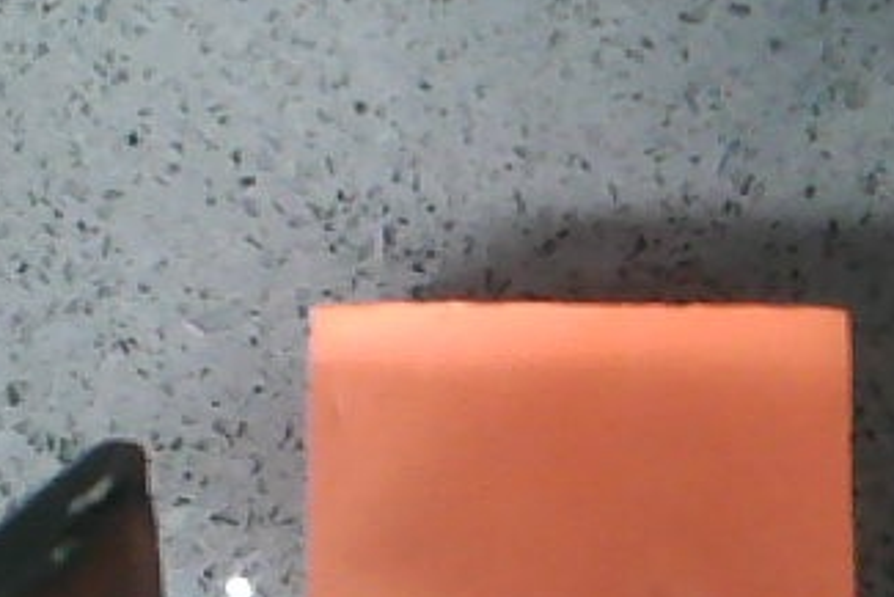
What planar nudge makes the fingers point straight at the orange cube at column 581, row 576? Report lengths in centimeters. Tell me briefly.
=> Approximately 0 cm to the right and 2 cm down.
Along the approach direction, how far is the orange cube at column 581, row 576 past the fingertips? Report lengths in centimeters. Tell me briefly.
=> 2 cm from the fingertips.
